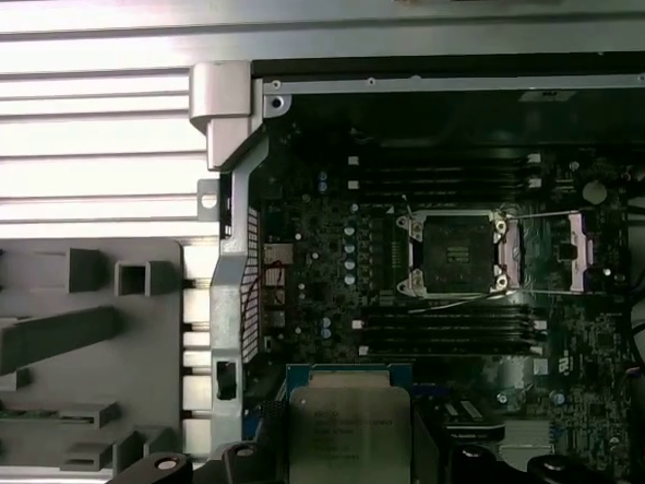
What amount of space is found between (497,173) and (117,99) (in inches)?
13.92

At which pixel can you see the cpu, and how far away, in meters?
(347, 441), 0.149 meters

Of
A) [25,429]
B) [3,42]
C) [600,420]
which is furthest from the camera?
[3,42]

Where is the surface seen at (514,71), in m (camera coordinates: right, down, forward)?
(0.098, -0.087, 0.221)

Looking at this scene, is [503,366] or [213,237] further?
[213,237]

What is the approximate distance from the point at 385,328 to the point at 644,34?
1.151 ft

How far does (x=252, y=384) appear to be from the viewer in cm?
28.0

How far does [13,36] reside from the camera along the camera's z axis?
0.419 m

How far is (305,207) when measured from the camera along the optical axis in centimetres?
37.6

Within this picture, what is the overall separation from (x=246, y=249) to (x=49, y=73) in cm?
32.7

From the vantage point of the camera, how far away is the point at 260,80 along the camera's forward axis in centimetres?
23.0

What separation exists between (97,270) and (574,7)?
1.631 feet

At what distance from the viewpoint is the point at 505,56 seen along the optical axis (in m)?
0.221

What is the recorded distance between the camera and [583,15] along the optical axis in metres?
0.391

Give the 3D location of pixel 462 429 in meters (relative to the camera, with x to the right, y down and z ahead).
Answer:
(0.095, 0.128, 0.291)

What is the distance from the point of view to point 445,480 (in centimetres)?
10.8

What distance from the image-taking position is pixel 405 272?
1.205ft

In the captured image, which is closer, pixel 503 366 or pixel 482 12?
pixel 503 366
